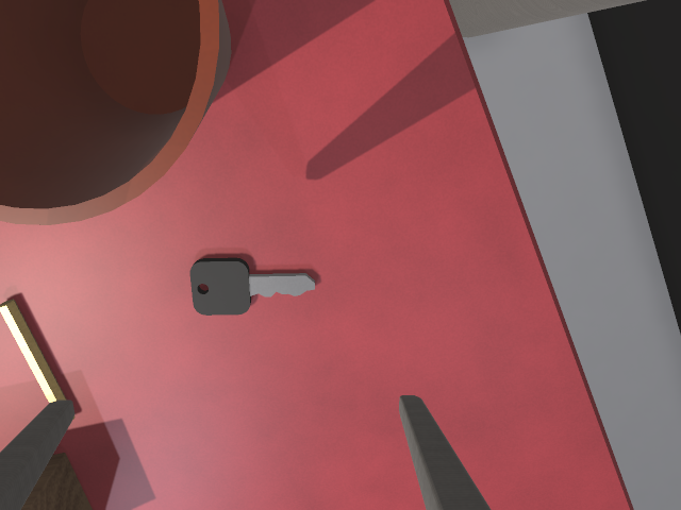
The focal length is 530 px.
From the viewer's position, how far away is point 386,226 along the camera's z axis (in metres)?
0.183

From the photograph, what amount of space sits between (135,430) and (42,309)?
6.0 cm

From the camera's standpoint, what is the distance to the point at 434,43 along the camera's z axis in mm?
164

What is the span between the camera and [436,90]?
0.554ft

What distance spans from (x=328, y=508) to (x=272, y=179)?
140mm

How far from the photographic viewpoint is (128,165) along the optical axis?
0.354 feet

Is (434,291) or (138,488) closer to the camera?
(434,291)

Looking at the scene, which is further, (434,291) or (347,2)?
(434,291)

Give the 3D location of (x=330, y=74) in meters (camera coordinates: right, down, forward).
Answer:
(-0.003, -0.056, 0.165)

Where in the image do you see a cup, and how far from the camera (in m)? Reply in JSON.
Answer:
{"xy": [34, 98], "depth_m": 0.127}

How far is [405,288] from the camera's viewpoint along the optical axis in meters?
0.190

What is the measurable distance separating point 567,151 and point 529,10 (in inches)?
14.84

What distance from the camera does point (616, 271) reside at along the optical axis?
882 millimetres

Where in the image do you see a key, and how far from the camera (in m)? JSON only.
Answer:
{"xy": [238, 286], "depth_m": 0.183}

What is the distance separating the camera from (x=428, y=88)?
6.63 inches

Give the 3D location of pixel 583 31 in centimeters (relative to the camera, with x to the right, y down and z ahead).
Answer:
(33.4, -30.9, 76.0)

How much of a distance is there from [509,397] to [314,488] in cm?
8.6

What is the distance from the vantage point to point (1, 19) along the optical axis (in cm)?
12.0

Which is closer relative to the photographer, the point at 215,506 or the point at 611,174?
the point at 215,506
